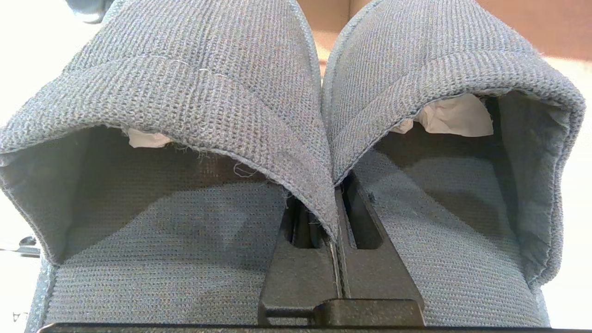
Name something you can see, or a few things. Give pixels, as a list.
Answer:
- slippers (327, 115)

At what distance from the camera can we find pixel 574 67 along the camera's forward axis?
0.760 m

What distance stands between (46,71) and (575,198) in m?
1.260

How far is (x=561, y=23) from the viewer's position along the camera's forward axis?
30.86 inches

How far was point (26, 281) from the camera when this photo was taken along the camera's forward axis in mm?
589

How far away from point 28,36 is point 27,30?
0.029 meters

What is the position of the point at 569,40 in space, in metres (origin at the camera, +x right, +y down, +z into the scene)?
(0.708, -0.331, 0.775)

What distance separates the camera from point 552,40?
2.538 ft

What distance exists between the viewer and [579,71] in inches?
29.87

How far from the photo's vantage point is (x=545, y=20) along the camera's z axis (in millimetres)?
784

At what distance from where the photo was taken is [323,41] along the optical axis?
64.0cm

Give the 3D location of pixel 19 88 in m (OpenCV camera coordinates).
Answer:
(-0.629, -0.179, 0.669)

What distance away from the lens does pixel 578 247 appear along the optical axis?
67.0cm

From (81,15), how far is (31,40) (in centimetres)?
16.1
